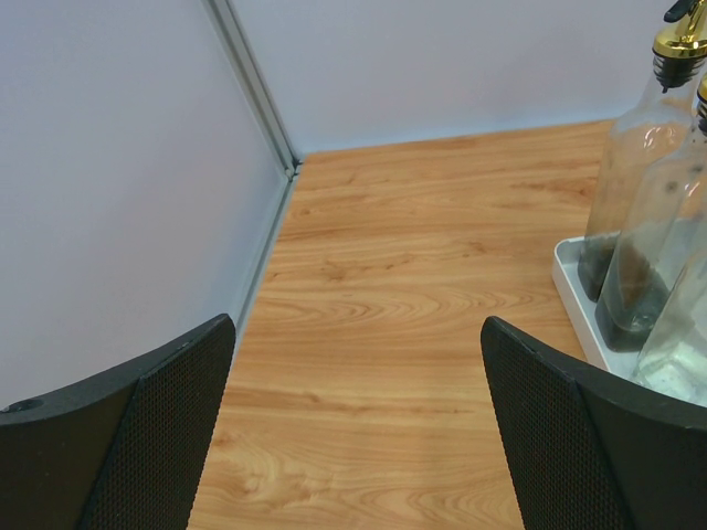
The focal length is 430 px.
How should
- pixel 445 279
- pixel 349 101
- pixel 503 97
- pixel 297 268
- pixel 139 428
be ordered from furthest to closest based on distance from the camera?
pixel 349 101
pixel 503 97
pixel 297 268
pixel 445 279
pixel 139 428

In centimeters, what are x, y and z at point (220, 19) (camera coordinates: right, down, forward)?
(-20.1, -35.6, 60.9)

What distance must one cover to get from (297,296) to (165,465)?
465 mm

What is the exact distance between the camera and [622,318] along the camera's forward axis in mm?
381

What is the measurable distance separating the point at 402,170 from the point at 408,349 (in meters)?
0.32

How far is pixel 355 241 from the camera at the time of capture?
0.60 meters

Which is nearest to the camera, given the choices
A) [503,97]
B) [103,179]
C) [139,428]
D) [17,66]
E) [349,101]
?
[139,428]

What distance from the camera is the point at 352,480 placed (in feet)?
1.31

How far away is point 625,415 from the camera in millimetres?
70

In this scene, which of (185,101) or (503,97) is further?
(503,97)

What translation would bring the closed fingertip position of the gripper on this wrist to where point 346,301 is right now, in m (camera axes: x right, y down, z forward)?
(-0.017, 0.021, 0.388)

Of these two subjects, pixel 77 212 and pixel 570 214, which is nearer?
pixel 77 212

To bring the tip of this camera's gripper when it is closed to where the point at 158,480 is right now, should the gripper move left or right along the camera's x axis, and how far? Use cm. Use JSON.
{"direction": "left", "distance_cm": 4.3}

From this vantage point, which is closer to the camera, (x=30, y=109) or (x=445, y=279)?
(x=30, y=109)

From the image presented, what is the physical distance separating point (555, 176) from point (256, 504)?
1.767ft

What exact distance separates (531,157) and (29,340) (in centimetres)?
62.7

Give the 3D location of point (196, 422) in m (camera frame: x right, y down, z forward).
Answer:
(-0.044, 0.041, 0.115)

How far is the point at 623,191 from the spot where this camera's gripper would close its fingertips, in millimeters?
299

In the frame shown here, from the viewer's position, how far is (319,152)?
2.505 feet

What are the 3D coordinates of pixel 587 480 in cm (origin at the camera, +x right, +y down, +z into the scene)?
(4.3, 4.0, 8.1)

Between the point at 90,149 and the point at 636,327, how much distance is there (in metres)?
0.53

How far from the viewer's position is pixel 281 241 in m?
0.64

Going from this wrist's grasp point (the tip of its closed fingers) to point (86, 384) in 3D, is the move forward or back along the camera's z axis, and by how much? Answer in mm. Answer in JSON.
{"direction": "back", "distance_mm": 62}

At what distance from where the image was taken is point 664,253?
0.31 m

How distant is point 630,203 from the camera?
0.34 metres

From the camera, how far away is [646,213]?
30.9cm

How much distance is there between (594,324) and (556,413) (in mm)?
390
